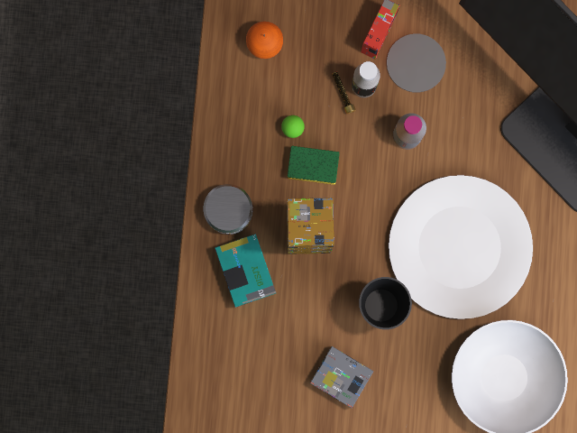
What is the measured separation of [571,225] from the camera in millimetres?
2410

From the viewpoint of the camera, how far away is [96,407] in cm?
331.4

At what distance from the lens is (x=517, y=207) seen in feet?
7.855

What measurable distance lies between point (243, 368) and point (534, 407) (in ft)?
1.650

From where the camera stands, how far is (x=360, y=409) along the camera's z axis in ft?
7.797

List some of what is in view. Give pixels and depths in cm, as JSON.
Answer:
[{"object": "sponge", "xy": [313, 165], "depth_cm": 239.3}, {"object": "bowl", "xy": [509, 377], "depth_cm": 237.9}]

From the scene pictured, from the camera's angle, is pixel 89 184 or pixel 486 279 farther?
pixel 89 184

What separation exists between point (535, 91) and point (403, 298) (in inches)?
17.35

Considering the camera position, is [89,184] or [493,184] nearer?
[493,184]

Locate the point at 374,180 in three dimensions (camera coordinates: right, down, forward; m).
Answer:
(0.151, -0.062, 2.417)

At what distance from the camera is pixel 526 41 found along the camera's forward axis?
2.197 m

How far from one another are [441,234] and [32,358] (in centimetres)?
131.4

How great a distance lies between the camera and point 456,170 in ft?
7.937

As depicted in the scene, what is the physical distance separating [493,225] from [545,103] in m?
0.236

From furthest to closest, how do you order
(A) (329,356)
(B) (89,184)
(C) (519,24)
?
(B) (89,184) → (A) (329,356) → (C) (519,24)

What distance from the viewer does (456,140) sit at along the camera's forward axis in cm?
242.4

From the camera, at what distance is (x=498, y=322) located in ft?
7.656

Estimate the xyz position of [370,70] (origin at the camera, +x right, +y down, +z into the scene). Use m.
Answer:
(0.137, -0.244, 2.305)
